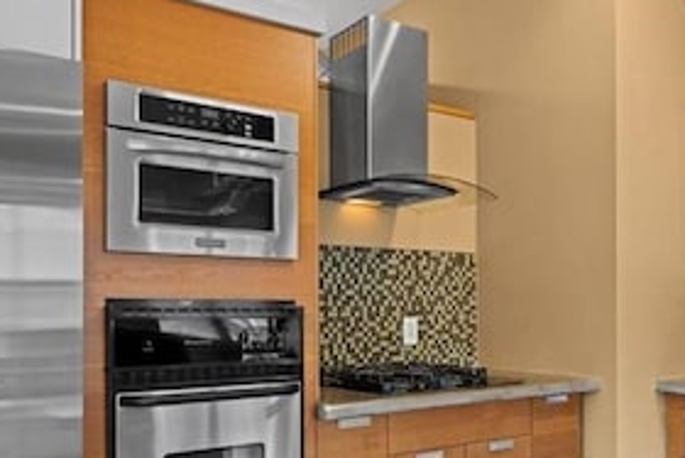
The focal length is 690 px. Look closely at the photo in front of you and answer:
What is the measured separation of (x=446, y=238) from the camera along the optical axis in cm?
355

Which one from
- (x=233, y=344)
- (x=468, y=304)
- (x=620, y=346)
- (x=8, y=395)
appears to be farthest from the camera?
(x=468, y=304)

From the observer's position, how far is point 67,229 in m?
1.67

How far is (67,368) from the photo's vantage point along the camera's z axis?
1623 millimetres

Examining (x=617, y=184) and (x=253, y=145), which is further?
(x=617, y=184)

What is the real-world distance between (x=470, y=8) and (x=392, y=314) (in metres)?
1.69

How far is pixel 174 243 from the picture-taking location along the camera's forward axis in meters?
2.10

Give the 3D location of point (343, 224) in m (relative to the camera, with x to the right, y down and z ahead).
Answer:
(-0.01, -0.01, 3.19)

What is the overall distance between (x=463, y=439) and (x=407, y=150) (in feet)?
3.98

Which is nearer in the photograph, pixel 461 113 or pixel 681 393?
pixel 681 393

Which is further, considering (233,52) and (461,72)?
(461,72)

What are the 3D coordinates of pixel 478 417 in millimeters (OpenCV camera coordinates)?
(515, 735, 2667)

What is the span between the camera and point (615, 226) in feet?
10.0

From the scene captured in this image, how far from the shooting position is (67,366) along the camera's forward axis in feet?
5.33

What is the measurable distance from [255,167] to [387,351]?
1318mm

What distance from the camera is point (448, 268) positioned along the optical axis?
11.7 ft

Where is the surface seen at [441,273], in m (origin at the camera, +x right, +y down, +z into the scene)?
(0.48, 0.23, 3.52)

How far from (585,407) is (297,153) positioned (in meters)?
1.71

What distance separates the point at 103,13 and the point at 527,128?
2125mm

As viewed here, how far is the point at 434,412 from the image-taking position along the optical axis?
8.36ft

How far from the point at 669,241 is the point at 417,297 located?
1134mm

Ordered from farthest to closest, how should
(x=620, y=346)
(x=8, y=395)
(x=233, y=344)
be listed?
1. (x=620, y=346)
2. (x=233, y=344)
3. (x=8, y=395)

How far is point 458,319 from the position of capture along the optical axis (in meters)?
3.56
